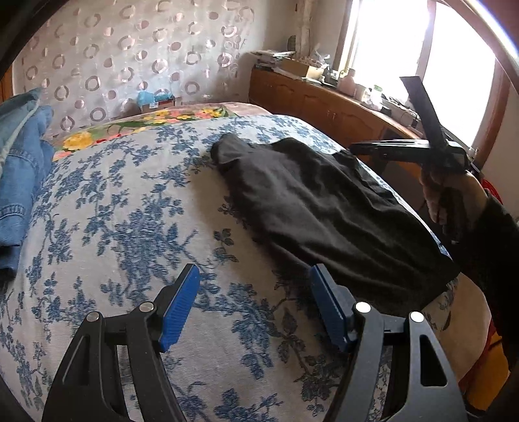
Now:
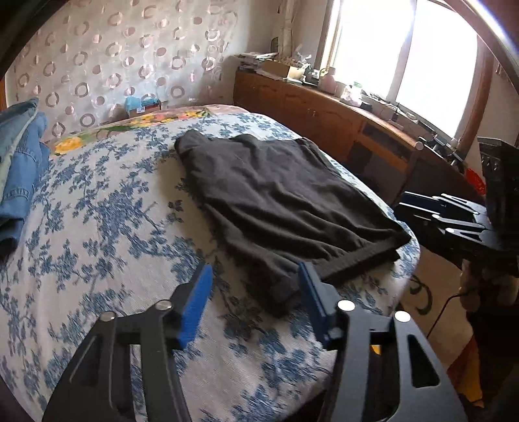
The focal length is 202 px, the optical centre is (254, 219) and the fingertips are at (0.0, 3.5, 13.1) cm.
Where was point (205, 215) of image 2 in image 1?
[262, 249]
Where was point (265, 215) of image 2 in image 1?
[333, 251]
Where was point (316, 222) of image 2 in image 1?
[385, 260]
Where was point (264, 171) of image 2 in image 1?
[321, 193]
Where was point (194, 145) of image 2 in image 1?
[237, 154]
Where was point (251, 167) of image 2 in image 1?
[306, 187]
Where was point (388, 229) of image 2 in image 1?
[445, 265]
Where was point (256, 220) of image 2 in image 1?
[325, 259]
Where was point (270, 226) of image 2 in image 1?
[339, 265]
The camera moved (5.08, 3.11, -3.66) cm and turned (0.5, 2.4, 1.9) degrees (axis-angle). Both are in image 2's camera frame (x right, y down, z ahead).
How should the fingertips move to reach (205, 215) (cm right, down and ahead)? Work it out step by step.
Same point in image 1: (262, 249)
Lens distortion: small
Without the rotation = (262, 249) rotated by (-0.5, -2.4, -1.9) degrees = (255, 251)
Disparity in x = 255 − 205 = 50 px
Pixels from centre = 255 − 254 = 1 px
Depth = (focal length × move right − pixels from centre × move ahead) / disparity = (202 × 5.08 − 1 × (-3.66)) / 50 = (1026.16 − (-3.66)) / 50 = 1029.82 / 50 = 20.6 cm
Right of the camera ≈ -5.2 cm
Down from the camera ≈ -0.5 cm
Offset = (right, down, depth) − fingertips = (-5.2, -0.5, 20.6) − (0.0, 3.5, 13.1) = (-5.2, -4.0, 7.5) cm
Would the fingertips close on that exact spot? no
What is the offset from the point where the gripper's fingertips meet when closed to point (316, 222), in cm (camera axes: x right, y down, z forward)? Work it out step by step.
Same point in image 1: (385, 260)
Lens distortion: too large to triangulate
Depth ≈ 19.6 cm
Right of the camera ≈ 6.2 cm
Down from the camera ≈ 0.3 cm
Offset = (right, down, depth) − fingertips = (6.2, 0.3, 19.6) − (0.0, 3.5, 13.1) = (6.2, -3.2, 6.5) cm
Would the fingertips close on that exact spot? no
